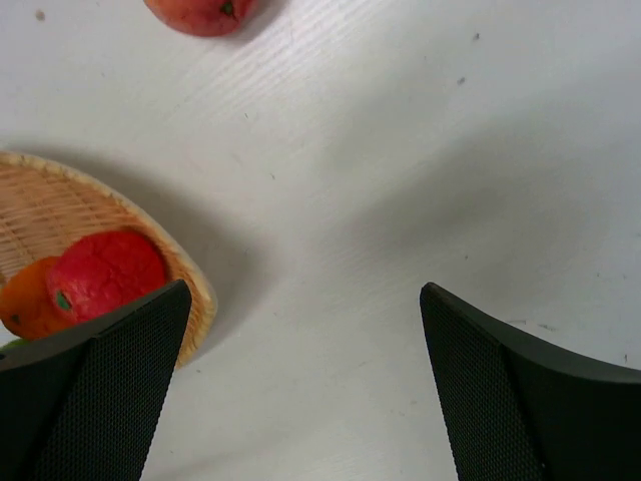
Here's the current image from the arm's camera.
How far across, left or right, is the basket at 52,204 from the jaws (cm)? Something like 18.8 cm to the left.
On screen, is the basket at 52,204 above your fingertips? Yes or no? Yes.
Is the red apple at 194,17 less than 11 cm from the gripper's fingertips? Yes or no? No
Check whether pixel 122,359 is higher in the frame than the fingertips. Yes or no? No.
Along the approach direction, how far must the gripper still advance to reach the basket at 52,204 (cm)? 11.7 cm from the fingertips.
